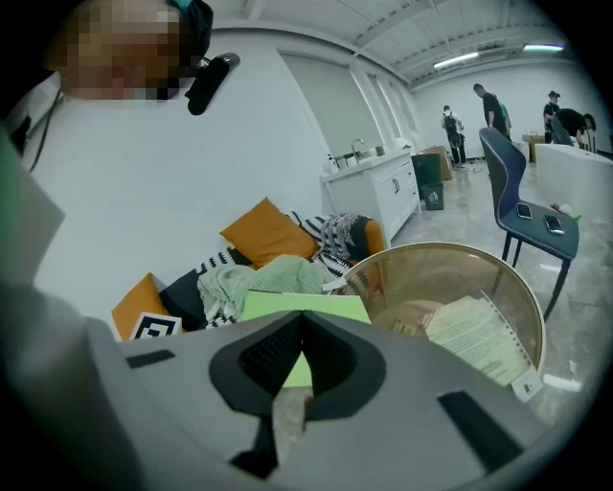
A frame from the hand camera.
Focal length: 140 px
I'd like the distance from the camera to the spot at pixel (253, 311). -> 23.4 centimetres
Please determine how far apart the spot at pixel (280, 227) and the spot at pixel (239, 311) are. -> 52.7 centimetres
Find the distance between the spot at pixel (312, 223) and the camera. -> 94.6 centimetres
